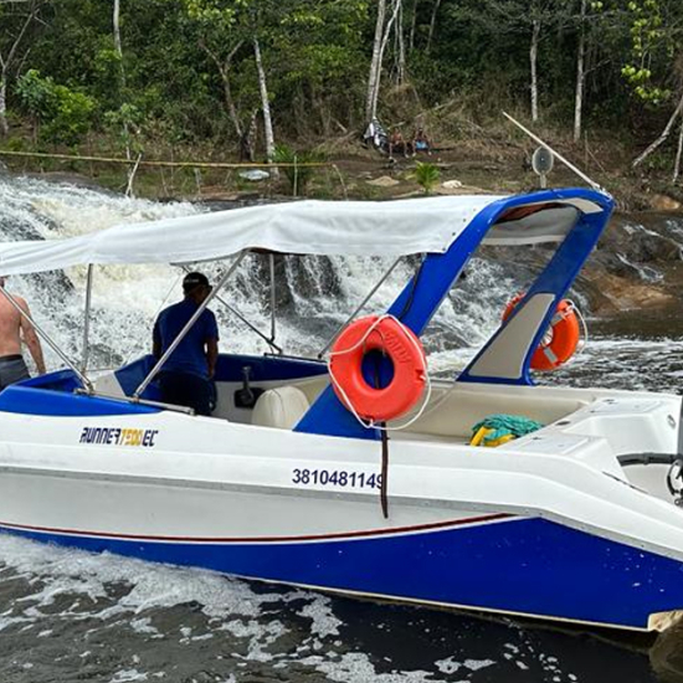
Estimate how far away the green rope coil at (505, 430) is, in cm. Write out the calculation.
Edges: (469, 444), (538, 421)
Physical size: about 38.2 cm
Size in the image = sqrt((538 - 469)^2 + (444 - 421)^2) = 73 px
Focal length: about 1010 px
Depth = focal length * physical size / size in the image = 1010 * 38.2 / 73 = 528.5 cm
